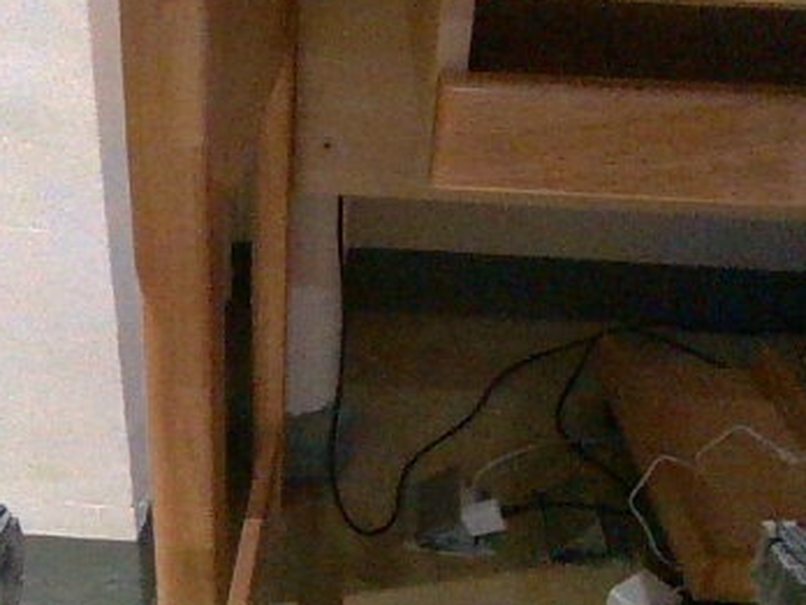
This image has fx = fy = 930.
Tell me how far into the scene the desk leg sits, measured from the camera. Answer: 389 millimetres, roughly.
Tell me whether the desk leg is left or right of the end effector. Answer: Should be left.
